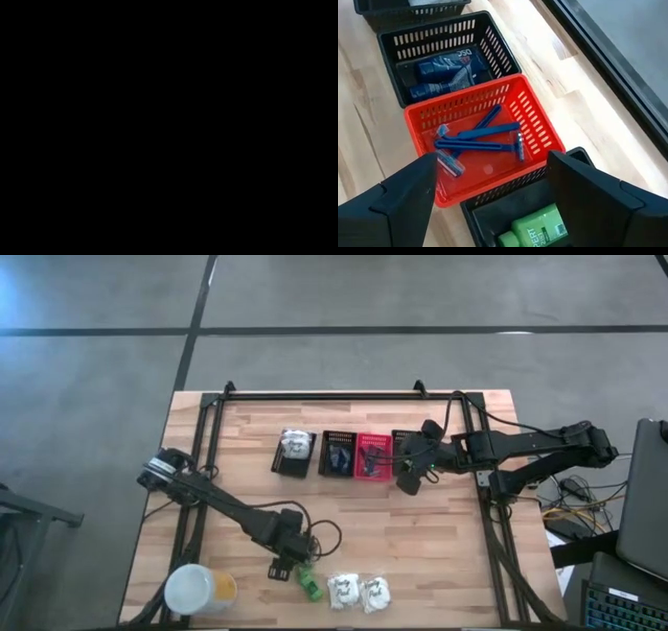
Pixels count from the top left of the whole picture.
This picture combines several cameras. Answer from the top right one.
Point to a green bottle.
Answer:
(532, 233)

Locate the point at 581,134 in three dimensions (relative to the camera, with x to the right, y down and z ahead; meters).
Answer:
(0.111, 0.016, 0.364)

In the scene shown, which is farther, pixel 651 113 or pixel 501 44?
pixel 651 113

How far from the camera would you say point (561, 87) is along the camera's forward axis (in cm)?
38.9

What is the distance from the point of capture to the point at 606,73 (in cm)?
40.9

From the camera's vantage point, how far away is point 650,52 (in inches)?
71.90

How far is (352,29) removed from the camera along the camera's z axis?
33.9 centimetres

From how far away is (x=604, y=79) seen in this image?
0.414 meters

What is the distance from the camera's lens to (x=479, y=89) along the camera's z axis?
0.285 m

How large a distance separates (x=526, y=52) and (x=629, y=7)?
1.967 metres

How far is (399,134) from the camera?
297 millimetres

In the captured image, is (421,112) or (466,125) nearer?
(421,112)

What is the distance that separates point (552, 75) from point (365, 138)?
28.4 centimetres

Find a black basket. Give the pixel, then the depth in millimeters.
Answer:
(494, 45), 341 millimeters

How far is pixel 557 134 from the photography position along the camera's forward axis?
0.286 meters

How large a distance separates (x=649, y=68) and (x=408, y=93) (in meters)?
1.857

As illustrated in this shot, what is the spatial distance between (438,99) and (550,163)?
0.190m

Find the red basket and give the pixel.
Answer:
(536, 120)

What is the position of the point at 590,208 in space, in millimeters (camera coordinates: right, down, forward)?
(27, 26, 79)
